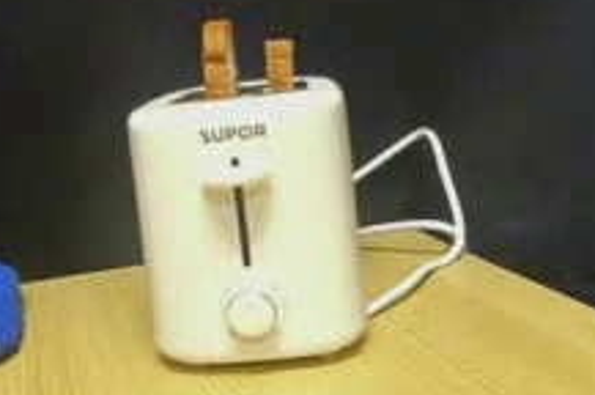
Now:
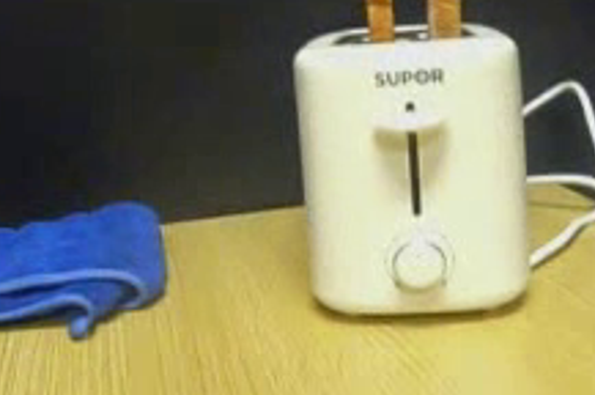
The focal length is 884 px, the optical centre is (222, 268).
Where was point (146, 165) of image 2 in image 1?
[6, 225]
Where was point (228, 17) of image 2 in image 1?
[80, 77]
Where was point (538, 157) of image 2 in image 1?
[385, 205]
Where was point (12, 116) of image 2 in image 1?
out of view
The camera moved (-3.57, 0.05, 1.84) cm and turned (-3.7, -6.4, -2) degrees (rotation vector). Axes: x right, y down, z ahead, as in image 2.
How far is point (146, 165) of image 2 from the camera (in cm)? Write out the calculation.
Match in image 1: (6, 225)
Lens distortion: too large to triangulate
Depth ~ 72.8 cm
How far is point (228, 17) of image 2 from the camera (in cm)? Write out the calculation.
Match in image 1: (80, 77)
Lens distortion: too large to triangulate
Depth ~ 67.9 cm
